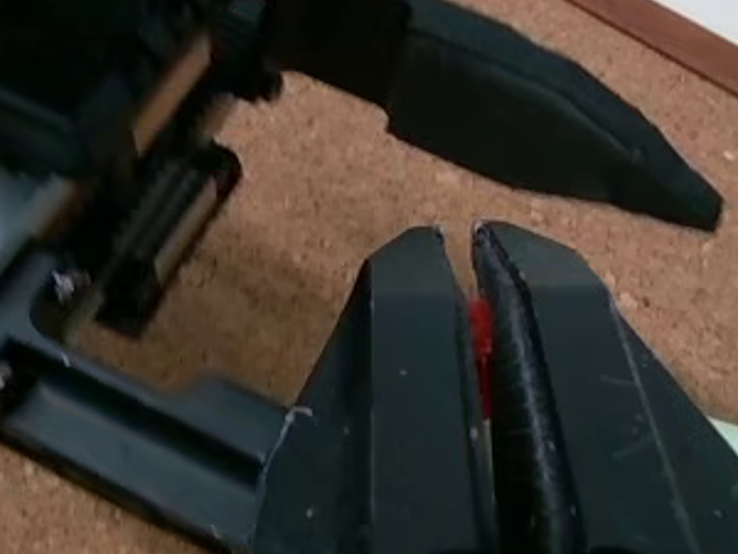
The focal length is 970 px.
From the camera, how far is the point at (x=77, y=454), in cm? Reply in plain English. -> Relative to the camera, the point at (x=77, y=454) sits at a depth of 11.5 cm.
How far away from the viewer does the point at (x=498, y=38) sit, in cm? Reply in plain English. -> The range from the camera to the point at (x=498, y=38) is 14.7 cm.
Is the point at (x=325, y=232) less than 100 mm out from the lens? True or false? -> false
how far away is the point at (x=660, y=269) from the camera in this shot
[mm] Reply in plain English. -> The distance between the lens and the point at (x=660, y=269) is 224 mm.
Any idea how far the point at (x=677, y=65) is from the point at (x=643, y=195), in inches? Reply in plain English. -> As the crow flies, the point at (x=677, y=65) to the point at (x=643, y=195) is 5.6 in.
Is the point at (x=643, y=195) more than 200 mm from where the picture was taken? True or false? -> false
